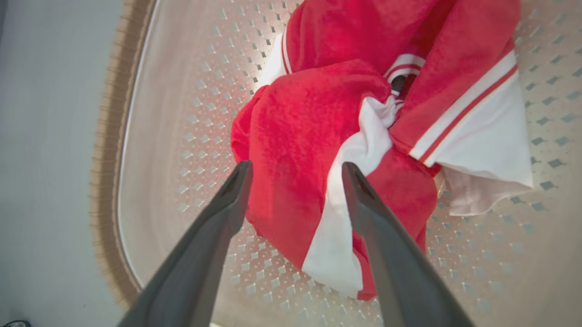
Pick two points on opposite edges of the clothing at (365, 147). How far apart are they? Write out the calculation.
Physical size ~ 20.1 cm
Edges: (235, 157), (526, 135)
Size in the image = sqrt((526 - 235)**2 + (157 - 135)**2) = 292 px
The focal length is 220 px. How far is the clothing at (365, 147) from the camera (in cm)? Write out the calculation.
Distance from the camera = focal length * physical size / size in the image = 220 * 20.1 / 292 = 15.1 cm
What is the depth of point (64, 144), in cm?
32.7
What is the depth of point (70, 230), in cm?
32.9
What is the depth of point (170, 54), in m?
0.12
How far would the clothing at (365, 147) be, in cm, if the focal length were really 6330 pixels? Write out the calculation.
Distance from the camera = focal length * physical size / size in the image = 6330 * 20.1 / 292 = 435.7 cm
